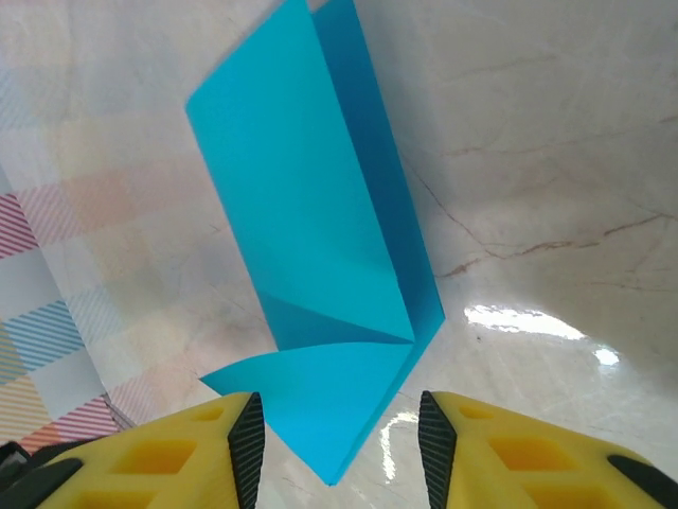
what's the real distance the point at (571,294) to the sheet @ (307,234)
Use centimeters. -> about 8 cm
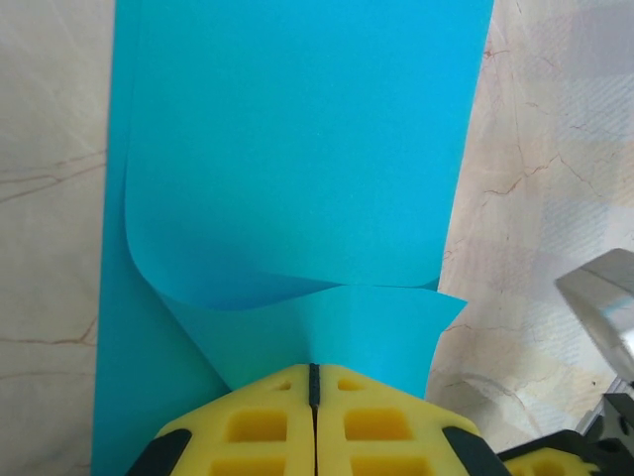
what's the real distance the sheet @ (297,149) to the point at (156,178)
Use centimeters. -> about 3 cm
